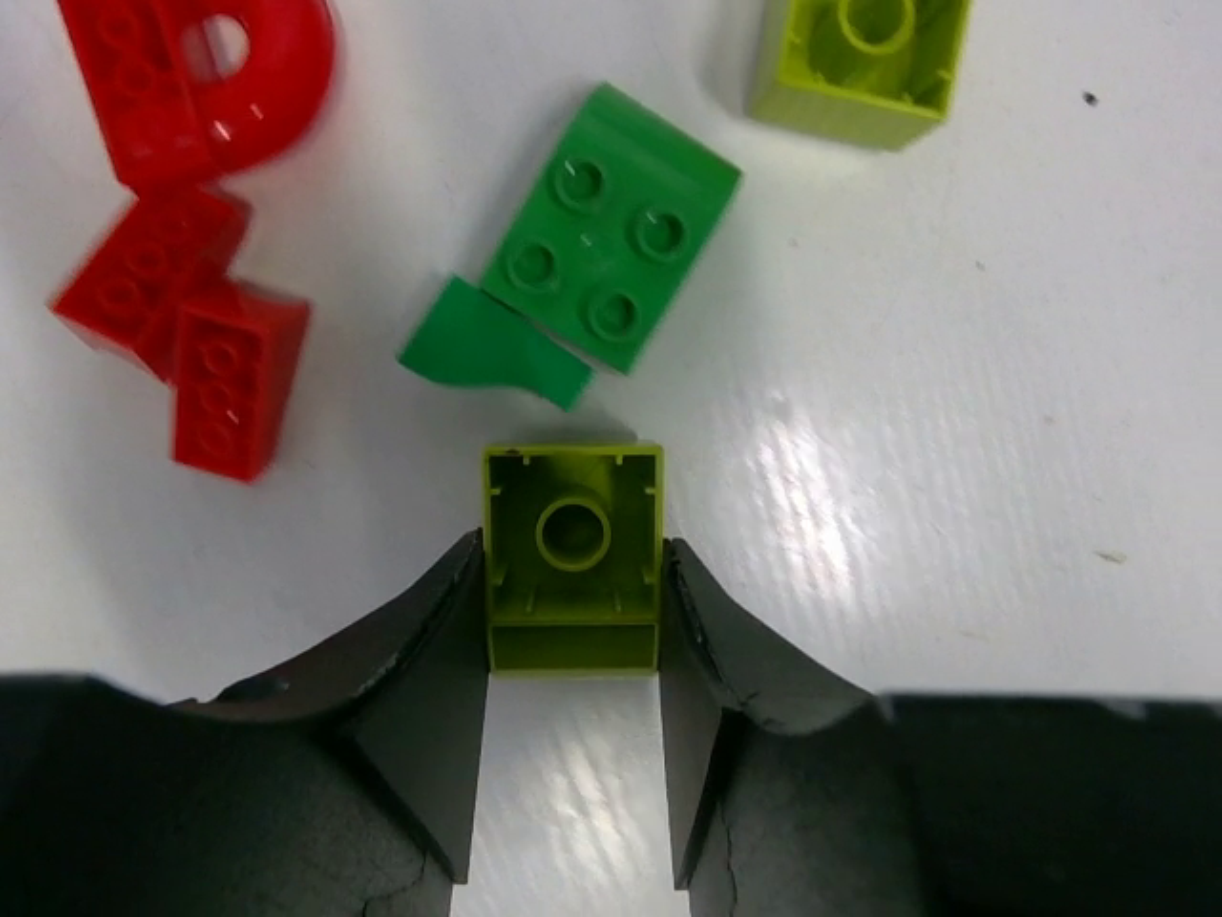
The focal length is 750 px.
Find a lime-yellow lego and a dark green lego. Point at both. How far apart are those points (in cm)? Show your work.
Lime-yellow lego: at (573, 554), depth ≈ 13.8 cm
Dark green lego: at (615, 234), depth ≈ 12.8 cm
Gap across the image ≈ 5.7 cm
Depth gap = 13.8 − 12.8 = 1.0 cm
Straight-line distance = √(gap across the image² + depth gap²) = √(5.7² + 1.0²) = 5.8 cm
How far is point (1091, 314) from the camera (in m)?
0.158
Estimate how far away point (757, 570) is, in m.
0.158
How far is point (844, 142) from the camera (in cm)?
14.9
